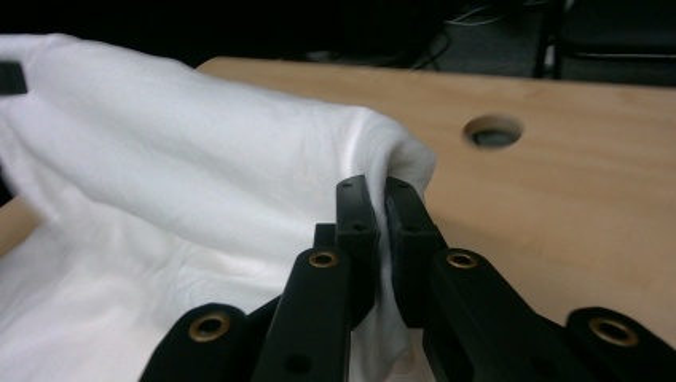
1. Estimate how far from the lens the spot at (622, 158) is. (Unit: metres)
approximately 0.251 metres
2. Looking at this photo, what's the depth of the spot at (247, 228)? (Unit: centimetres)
approximately 17.3 centimetres
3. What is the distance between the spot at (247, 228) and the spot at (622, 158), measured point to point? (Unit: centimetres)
approximately 26.8 centimetres
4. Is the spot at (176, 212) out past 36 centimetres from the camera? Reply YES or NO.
NO
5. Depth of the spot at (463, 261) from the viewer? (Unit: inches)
approximately 2.8 inches
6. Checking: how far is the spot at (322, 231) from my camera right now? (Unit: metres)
approximately 0.089 metres
